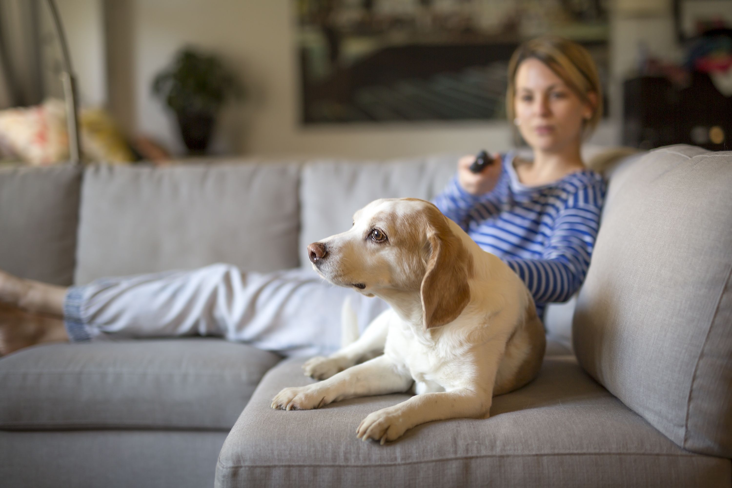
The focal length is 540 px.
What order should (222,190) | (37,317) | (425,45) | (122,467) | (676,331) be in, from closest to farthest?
(676,331) → (122,467) → (37,317) → (222,190) → (425,45)

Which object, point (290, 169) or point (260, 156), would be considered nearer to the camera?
point (290, 169)

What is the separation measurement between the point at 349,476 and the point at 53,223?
166 centimetres

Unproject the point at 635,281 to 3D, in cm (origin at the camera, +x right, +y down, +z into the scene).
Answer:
(51, 7, 103)

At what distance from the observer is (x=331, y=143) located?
491 cm

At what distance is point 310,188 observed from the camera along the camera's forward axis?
2.10 m

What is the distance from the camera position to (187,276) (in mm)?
1755

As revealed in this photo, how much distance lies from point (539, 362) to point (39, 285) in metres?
1.54

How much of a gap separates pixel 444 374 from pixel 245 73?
436cm

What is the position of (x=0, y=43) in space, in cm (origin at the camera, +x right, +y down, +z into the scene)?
(-260, -143, 388)

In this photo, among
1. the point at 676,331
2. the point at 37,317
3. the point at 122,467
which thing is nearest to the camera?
the point at 676,331

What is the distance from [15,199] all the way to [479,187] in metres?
1.70

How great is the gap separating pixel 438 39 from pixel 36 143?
3182 mm

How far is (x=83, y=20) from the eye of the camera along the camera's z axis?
4578mm

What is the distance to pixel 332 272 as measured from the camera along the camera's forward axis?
1.05 metres

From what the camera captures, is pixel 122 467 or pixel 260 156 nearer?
pixel 122 467

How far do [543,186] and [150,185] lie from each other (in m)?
1.46

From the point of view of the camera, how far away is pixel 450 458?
0.92 meters

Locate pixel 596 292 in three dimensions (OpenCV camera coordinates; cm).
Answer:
(50, 10, 117)

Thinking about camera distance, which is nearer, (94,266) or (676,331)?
(676,331)

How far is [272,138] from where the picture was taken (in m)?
4.91

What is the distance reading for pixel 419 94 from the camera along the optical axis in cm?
473

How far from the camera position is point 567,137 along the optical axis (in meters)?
1.62
